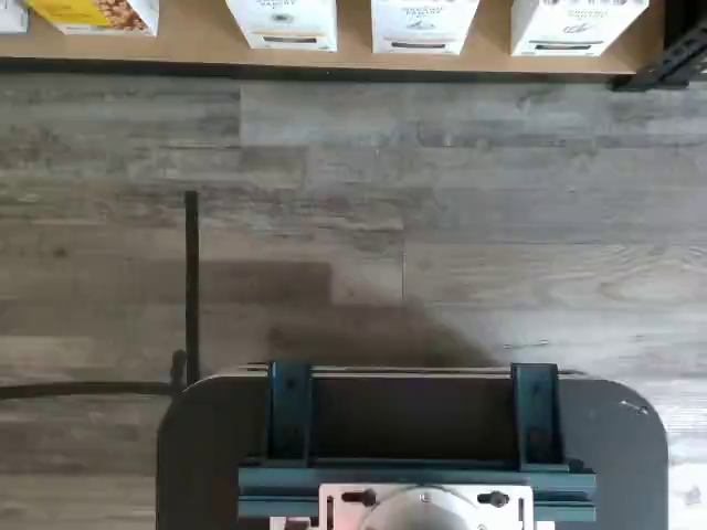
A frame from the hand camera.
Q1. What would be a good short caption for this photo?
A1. Gripper facing a shelf of boxes

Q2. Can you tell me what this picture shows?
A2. A view down at a grey wood-look floor, with a row of mostly white boxes on a shelf at the top and a dark gripper-like device at the bottom.

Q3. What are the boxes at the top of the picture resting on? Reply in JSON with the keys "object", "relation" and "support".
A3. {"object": "boxes", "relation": "on", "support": "wooden shelf with a dark edge"}

Q4. What depth would a depth sensor at the camera report for the dark mount located at 409,441, in centimeters? Reply in plain English.
A4. Roughly 64.8cm from the viewpoint.

